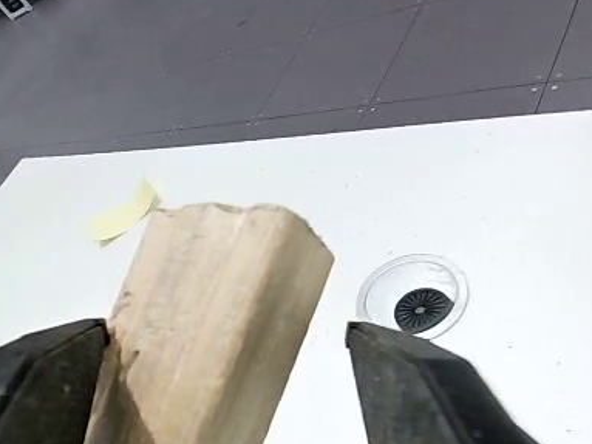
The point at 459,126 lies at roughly 32.4 centimeters from the camera.
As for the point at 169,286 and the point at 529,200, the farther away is the point at 529,200.
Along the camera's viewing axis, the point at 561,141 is 28.5 centimeters out.
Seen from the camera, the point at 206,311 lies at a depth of 8.4 centimeters.
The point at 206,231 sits 9.4 centimeters from the camera.
